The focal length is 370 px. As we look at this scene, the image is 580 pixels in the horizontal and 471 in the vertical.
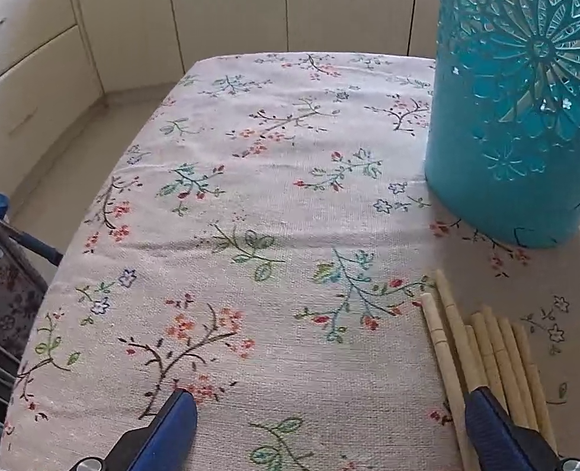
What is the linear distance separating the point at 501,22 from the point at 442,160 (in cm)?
8.3

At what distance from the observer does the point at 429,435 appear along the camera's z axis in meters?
0.104

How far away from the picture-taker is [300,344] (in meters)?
0.132

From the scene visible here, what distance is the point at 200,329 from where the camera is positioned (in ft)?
0.452

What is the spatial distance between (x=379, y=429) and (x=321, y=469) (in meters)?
0.024

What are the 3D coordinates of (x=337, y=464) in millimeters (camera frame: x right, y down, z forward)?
(14, 73, 100)

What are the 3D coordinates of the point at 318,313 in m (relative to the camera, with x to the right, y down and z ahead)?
(0.011, 0.031, 0.141)

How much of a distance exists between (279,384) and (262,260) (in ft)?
0.190

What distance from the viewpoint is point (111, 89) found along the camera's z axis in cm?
125.4

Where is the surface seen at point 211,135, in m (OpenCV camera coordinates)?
(-0.052, -0.067, 0.233)

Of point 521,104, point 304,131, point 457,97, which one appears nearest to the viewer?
point 521,104

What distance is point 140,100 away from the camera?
1291 mm

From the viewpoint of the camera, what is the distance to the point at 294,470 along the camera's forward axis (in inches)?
3.91

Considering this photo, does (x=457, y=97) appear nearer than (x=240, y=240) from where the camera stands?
Yes

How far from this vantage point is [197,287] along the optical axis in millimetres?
152

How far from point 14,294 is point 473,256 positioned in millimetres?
685

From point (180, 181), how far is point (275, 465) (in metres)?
0.156

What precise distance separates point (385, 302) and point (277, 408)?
6.1cm

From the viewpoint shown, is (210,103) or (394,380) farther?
(210,103)

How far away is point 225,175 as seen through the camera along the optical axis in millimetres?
203

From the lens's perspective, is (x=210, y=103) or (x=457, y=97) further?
(x=210, y=103)

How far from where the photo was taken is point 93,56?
1133mm

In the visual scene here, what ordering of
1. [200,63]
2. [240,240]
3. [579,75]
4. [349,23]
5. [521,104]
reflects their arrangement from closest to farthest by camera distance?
[579,75] < [521,104] < [240,240] < [200,63] < [349,23]
